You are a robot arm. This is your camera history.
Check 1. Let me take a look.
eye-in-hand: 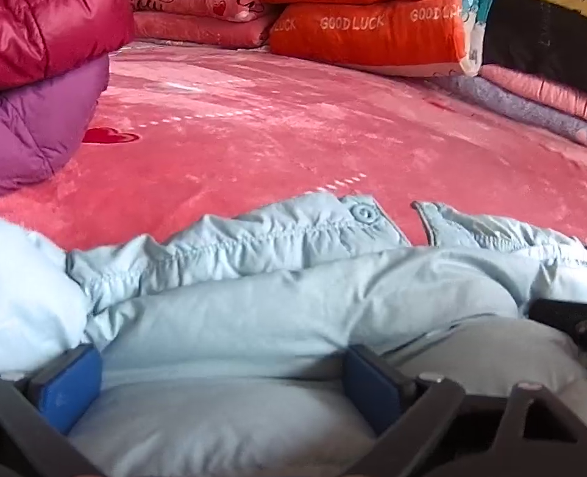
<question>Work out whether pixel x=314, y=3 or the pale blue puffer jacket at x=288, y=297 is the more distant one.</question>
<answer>The farther one is pixel x=314, y=3.</answer>
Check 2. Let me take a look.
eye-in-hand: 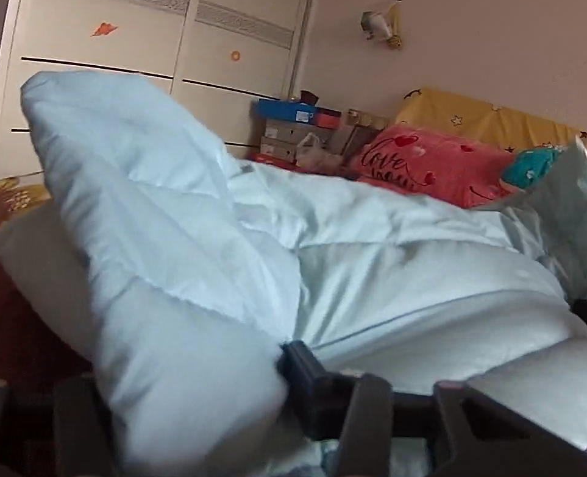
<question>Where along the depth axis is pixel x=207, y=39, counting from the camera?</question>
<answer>Pixel x=207, y=39 sits about 2.154 metres away.</answer>
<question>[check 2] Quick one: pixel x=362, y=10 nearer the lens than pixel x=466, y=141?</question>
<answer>No.</answer>
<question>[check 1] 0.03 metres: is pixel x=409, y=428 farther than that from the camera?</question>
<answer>Yes.</answer>
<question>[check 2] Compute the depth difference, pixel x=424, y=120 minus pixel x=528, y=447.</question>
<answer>Pixel x=424, y=120 sits 1.888 metres further back.</answer>
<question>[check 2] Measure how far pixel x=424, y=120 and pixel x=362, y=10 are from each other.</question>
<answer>About 0.776 metres apart.</answer>
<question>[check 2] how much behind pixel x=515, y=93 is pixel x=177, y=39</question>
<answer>by 0.277 metres</answer>
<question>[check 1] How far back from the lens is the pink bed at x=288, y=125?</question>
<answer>Roughly 0.485 metres from the viewpoint.</answer>
